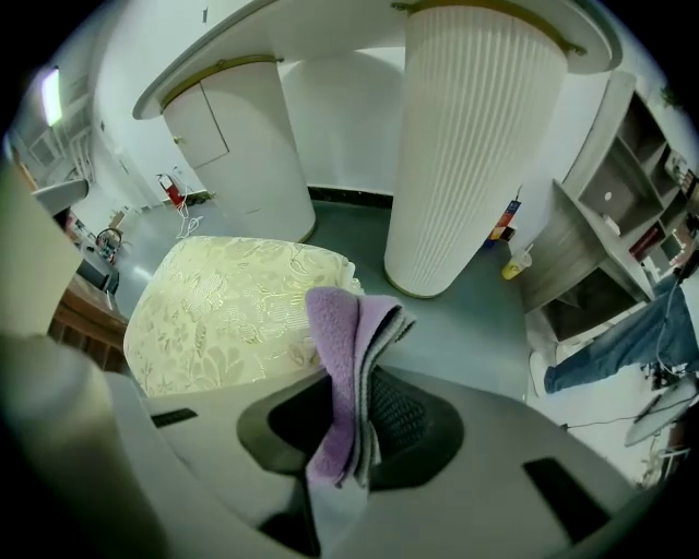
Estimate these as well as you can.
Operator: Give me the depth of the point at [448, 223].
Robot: Around 30 cm
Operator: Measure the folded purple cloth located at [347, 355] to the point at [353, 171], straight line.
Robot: Around 90 cm
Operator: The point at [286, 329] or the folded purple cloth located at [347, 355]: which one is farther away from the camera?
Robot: The point at [286, 329]
